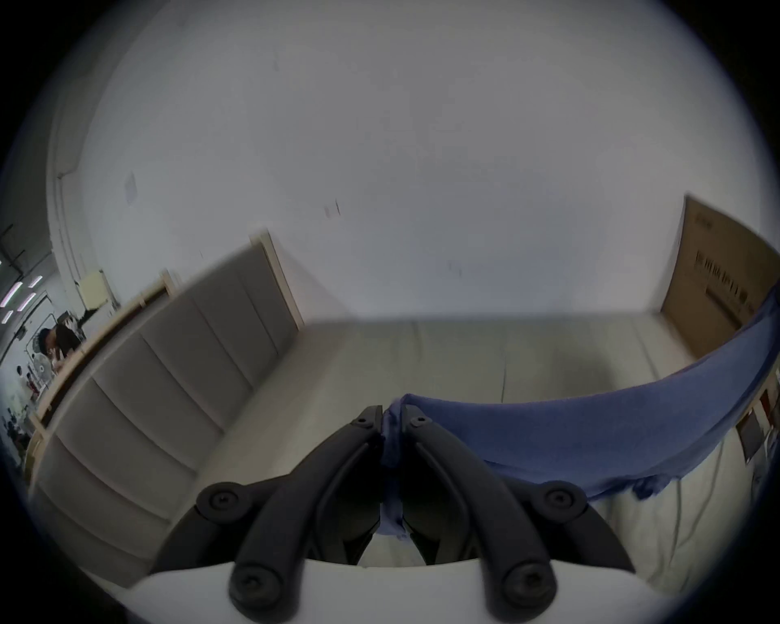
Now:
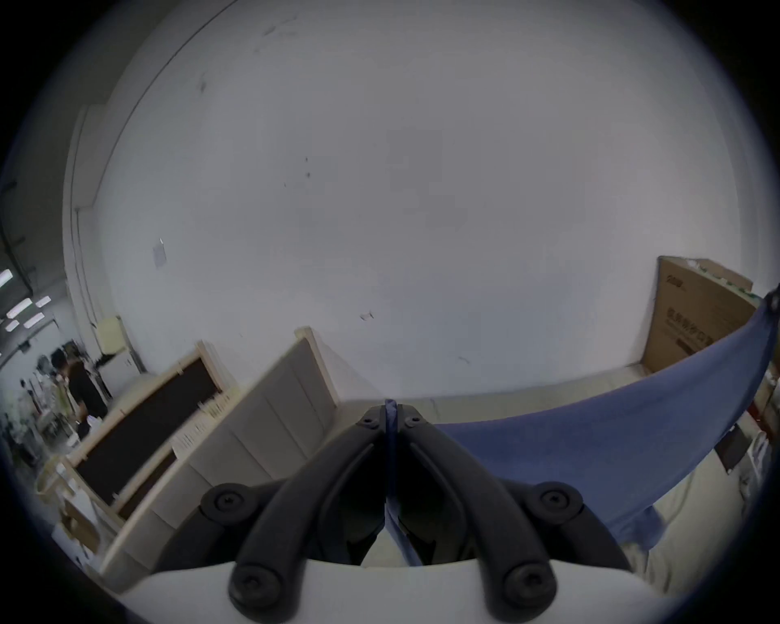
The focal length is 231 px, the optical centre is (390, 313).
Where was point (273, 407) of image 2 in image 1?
[206, 316]
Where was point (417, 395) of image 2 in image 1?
[394, 314]
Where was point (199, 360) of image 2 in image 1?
[163, 289]
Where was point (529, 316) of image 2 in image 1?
[541, 217]
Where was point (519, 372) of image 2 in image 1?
[525, 294]
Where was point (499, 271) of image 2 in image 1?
[502, 153]
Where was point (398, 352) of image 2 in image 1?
[370, 254]
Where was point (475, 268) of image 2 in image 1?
[471, 145]
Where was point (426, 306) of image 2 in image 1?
[406, 191]
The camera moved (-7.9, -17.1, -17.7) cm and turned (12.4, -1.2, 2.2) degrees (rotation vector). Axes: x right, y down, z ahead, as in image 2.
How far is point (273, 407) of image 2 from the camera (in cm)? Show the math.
Same point in image 1: (206, 316)
Lens distortion: too large to triangulate
Estimated depth ≈ 63.1 cm
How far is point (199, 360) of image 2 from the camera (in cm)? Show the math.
Same point in image 1: (163, 289)
Lens distortion: too large to triangulate
Estimated depth ≈ 108.2 cm
